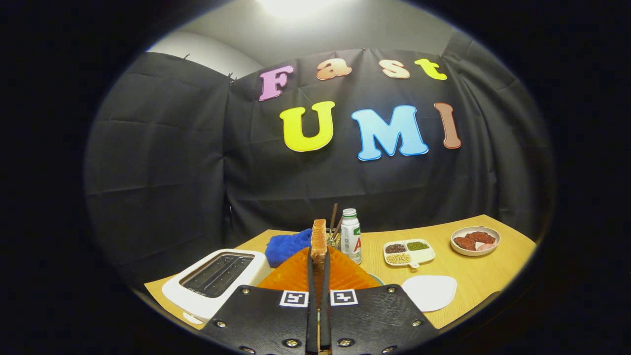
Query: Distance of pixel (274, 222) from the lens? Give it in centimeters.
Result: Somewhere near 86.9 cm.
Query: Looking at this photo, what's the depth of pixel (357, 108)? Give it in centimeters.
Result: I'd estimate 71.6 cm.
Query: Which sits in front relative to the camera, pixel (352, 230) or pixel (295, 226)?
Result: It looks like pixel (352, 230) is nearer.
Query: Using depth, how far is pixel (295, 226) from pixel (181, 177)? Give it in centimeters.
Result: They're about 71.1 cm apart.
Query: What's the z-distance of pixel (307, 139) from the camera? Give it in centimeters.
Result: About 79.9 cm from the camera.
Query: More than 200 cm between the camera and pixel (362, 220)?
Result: no
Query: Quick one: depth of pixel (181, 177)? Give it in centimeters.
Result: It's 62.4 cm away.
